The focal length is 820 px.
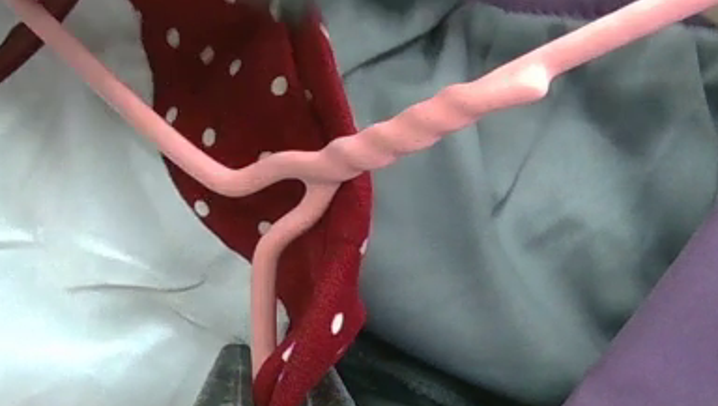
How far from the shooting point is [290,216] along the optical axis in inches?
4.66

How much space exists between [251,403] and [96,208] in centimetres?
6.4

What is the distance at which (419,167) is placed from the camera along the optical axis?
0.17 metres

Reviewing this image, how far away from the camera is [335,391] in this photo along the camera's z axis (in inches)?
4.45

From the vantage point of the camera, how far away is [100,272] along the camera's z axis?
15.4 centimetres

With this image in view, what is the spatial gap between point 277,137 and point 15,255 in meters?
0.06

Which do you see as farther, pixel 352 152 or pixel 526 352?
pixel 526 352

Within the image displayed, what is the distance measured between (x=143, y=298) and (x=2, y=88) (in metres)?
0.05

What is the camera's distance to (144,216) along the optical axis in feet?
0.51

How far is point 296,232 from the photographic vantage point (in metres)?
0.12

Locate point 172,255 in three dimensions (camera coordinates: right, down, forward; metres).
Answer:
(-0.036, 0.010, 0.153)

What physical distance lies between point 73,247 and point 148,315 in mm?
20

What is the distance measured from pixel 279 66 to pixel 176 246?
0.04 m

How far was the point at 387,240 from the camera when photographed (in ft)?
0.56

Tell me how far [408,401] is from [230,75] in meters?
0.08

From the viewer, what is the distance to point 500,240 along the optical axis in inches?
6.79

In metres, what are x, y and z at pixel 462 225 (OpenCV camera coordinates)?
(0.021, 0.005, 0.171)

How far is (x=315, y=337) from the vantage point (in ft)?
0.35

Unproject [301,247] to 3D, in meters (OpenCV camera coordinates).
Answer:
(-0.009, 0.007, 0.121)
